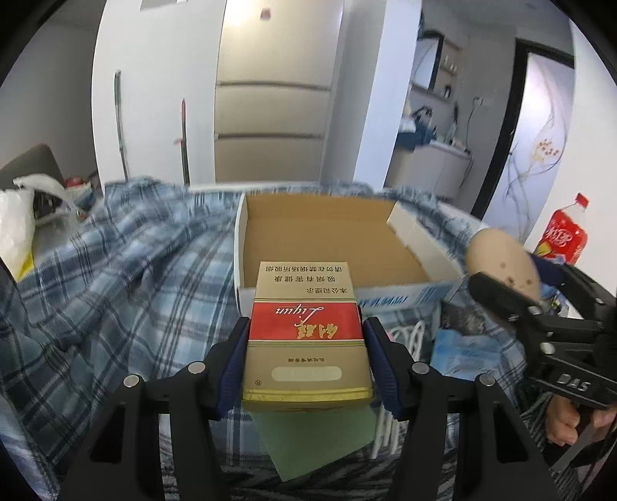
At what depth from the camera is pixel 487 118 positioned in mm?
1295

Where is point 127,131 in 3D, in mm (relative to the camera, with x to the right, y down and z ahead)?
(-1189, -840, 1036)

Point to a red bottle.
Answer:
(567, 231)

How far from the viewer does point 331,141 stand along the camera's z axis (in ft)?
5.022

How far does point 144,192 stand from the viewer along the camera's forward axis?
12.47 inches

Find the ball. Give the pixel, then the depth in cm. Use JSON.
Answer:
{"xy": [501, 262], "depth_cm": 11.8}

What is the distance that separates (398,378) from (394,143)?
1496 millimetres

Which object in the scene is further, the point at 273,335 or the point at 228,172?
the point at 228,172

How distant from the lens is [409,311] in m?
0.237

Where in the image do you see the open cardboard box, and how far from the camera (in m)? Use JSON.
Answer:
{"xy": [332, 239], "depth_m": 0.319}

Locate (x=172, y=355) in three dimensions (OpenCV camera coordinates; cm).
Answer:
(-11.3, 7.9, 16.2)

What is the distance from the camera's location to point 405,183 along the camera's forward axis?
1454 mm

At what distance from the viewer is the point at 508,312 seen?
0.297ft

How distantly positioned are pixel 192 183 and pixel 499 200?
2.407 meters

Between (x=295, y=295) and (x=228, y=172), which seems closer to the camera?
(x=295, y=295)

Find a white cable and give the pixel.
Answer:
[409, 339]

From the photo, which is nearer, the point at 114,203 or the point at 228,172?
the point at 114,203

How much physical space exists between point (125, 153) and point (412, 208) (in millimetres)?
1714

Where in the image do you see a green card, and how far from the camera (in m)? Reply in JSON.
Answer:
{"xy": [320, 439], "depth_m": 0.106}

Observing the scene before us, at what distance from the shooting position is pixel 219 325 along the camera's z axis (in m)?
0.194

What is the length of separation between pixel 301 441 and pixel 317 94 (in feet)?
3.867

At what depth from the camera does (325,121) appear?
1.000 metres

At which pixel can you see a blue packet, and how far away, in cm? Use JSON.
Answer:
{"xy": [459, 351], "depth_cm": 16.2}
